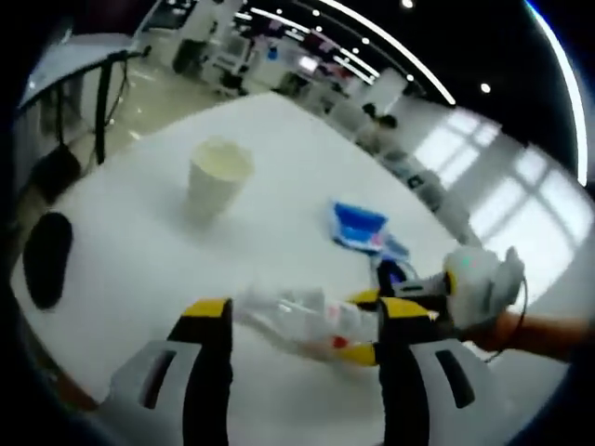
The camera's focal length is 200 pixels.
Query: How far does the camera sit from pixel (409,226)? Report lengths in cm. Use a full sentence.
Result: Relative to the camera, pixel (409,226) sits at a depth of 66.2 cm.
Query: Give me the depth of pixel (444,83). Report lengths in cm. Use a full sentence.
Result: From the viewpoint of this photo, pixel (444,83) is 285.7 cm away.
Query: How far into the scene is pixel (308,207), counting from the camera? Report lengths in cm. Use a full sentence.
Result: Relative to the camera, pixel (308,207) sits at a depth of 35.9 cm.
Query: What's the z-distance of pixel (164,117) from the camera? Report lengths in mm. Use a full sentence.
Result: Pixel (164,117) has a depth from the camera of 1435 mm.
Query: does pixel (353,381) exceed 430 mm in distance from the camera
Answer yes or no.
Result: no
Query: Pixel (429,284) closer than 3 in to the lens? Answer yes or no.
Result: no
